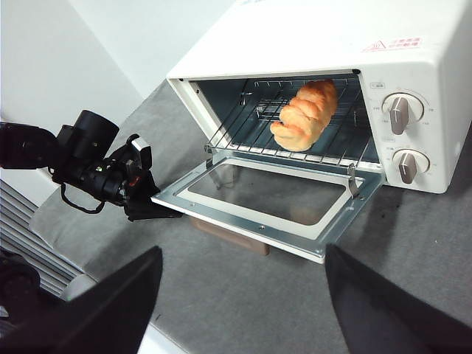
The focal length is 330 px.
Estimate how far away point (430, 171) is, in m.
0.358
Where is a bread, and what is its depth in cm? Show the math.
Position in the image: (307, 114)
Opposite edges: (290, 101), (325, 126)
Size in pixels = √((325 - 290)² + (126 - 101)²) = 43 px
Actual size ≈ 5.5 cm
Distance from the camera = focal length · actual size / size in pixels = 330 · 5.5 / 43 = 42.2 cm
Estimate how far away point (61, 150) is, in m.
0.483
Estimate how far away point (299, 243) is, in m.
0.331
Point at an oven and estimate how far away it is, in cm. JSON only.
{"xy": [395, 132], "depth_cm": 31.8}
